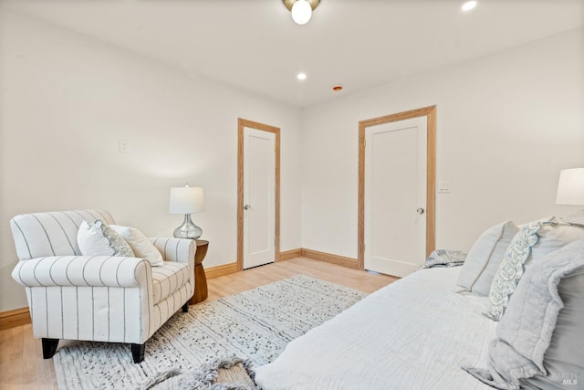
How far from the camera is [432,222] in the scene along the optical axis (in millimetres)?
2967

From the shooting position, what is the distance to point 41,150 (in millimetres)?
2117

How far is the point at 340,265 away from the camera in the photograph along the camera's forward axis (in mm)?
3803

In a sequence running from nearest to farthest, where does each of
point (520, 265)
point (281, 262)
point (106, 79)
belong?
point (520, 265) → point (106, 79) → point (281, 262)

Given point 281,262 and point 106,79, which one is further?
point 281,262

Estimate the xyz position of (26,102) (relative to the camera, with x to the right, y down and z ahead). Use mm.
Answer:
(-2113, -732, 2057)

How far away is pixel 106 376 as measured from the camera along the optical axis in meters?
1.45

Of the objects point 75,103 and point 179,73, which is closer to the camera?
point 75,103

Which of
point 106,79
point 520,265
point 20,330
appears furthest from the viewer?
point 106,79

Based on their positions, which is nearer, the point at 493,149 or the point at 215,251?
the point at 493,149

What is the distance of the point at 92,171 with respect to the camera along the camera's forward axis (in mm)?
2354

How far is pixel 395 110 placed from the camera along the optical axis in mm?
3270

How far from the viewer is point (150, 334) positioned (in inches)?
62.9

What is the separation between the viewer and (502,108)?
2.54m

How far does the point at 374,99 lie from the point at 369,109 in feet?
0.46

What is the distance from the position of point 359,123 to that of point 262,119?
139 centimetres

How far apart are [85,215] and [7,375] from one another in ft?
3.34

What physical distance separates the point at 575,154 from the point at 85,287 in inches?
149

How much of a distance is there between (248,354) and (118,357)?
80 cm

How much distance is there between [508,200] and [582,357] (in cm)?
240

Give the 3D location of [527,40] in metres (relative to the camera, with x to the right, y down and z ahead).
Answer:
(2.17, -1.42, 2.38)

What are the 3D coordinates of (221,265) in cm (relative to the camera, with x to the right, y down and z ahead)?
(-90, 90, 330)

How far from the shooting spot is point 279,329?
196 centimetres
